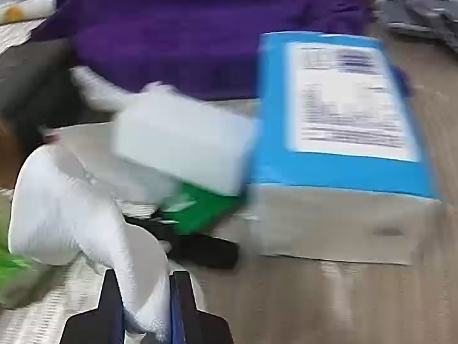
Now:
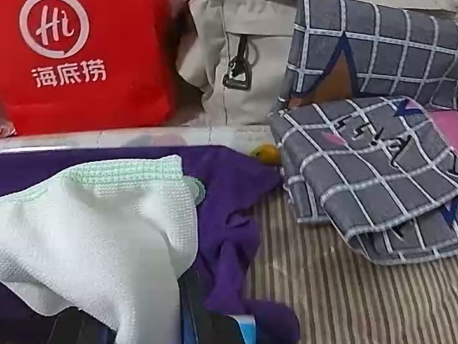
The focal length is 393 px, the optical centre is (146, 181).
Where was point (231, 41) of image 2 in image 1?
out of view
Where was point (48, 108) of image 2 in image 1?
out of view
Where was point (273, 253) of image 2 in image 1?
hidden
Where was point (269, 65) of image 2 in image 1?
out of view
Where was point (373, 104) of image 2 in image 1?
out of view
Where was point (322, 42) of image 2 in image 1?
out of view
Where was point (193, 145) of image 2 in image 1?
out of view
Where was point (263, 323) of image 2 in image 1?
hidden
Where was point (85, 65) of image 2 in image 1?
out of view
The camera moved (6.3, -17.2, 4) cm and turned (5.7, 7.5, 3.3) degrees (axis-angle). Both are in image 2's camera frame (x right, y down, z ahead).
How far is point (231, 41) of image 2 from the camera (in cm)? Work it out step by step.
Same point in image 1: out of view, so can't triangulate
Depth by eye ≈ 41.7 cm
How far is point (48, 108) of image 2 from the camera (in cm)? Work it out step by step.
Same point in image 1: out of view, so can't triangulate
Depth by eye ≈ 49.8 cm
